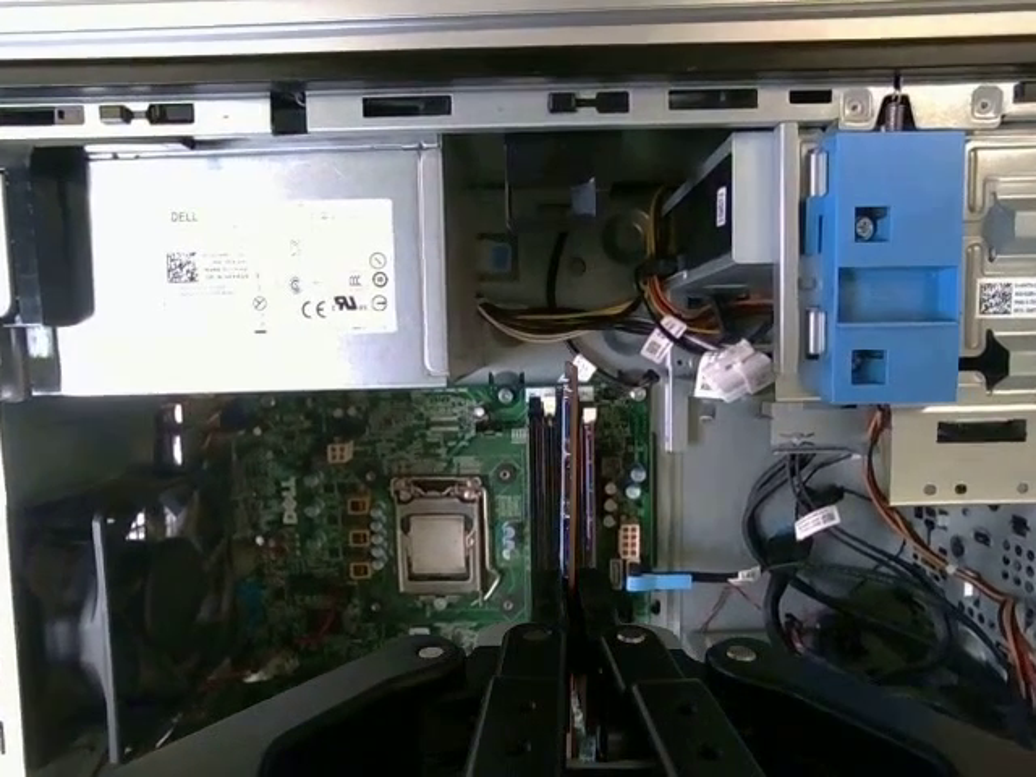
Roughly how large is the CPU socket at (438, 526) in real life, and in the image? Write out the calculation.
True span ~ 6.6 cm
Endpoints: (438, 476), (438, 594)
Span in pixels = 594 - 476 = 118 px
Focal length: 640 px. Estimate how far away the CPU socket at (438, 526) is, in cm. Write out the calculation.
Distance from the camera = focal length * true span / span in pixels = 640 * 6.6 / 118 = 35.8 cm
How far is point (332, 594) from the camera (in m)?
0.36
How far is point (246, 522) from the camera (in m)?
0.36
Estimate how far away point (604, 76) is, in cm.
18.8
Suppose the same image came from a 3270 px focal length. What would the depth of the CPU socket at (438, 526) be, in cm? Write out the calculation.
Distance from the camera = focal length * true span / span in pixels = 3270 * 6.6 / 118 = 182.9 cm
